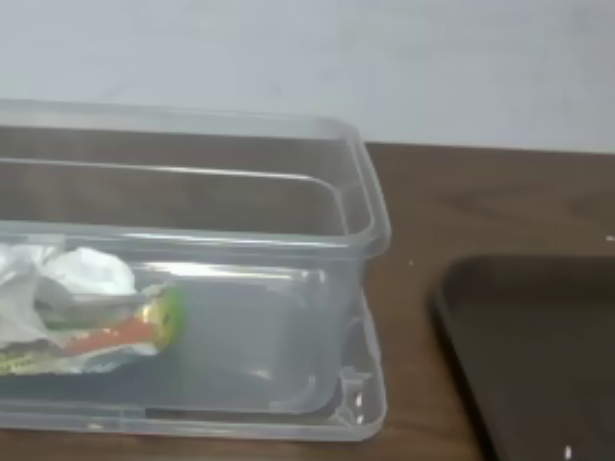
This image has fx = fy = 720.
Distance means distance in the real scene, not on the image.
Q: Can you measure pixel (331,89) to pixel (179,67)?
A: ~0.128 m
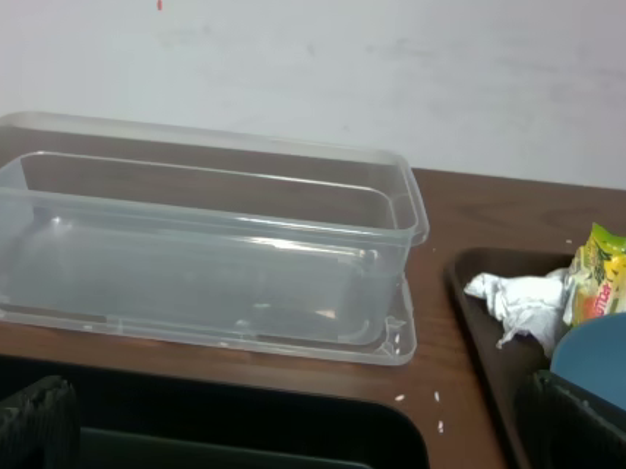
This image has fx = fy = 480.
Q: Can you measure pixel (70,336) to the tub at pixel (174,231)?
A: ~0.114 m
